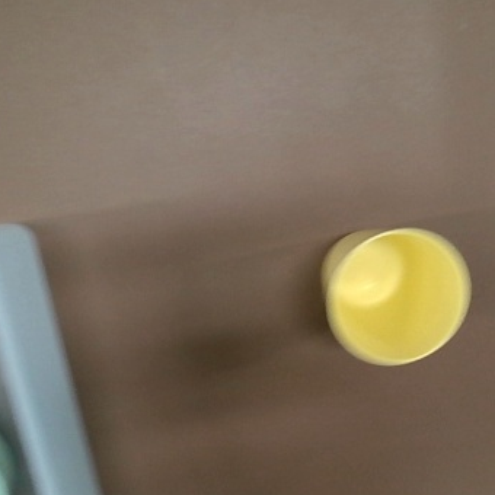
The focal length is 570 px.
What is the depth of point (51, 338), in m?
0.369
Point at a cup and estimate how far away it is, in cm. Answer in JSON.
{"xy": [396, 286], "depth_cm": 38.8}
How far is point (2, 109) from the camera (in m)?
0.349
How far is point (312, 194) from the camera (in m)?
0.372
